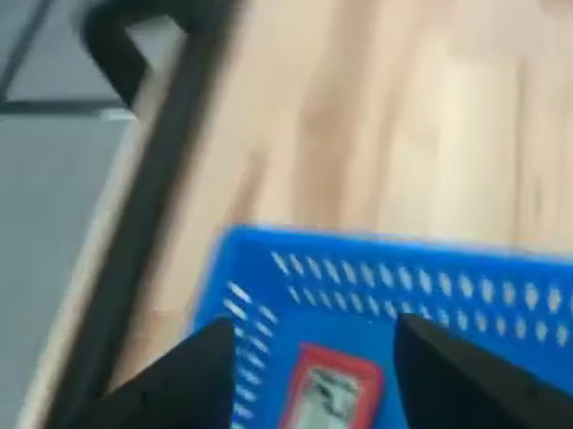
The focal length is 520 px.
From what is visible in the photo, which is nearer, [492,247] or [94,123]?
[492,247]

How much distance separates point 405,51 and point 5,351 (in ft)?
4.29

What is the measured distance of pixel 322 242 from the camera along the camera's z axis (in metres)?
0.19

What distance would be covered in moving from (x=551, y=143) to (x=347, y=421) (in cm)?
16.4

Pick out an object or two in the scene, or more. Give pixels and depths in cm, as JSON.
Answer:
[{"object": "small blue perforated bin", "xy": [510, 315], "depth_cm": 19.3}]

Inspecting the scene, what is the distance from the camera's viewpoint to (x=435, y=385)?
0.08 metres

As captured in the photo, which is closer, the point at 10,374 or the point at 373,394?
the point at 373,394

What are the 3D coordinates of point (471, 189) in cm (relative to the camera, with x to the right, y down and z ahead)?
(8.9, -1.1, 25.0)

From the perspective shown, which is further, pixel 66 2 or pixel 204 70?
pixel 66 2

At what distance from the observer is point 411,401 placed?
9.4 centimetres

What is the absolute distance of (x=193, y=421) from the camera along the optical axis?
2.66 inches

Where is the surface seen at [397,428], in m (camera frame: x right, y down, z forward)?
(0.044, 0.084, 0.199)

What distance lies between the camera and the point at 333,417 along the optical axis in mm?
200

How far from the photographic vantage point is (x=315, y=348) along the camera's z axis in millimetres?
217

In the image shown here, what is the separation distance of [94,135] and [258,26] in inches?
53.42

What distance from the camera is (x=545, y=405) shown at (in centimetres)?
6.6

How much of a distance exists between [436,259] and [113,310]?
160mm

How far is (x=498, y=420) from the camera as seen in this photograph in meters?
0.07
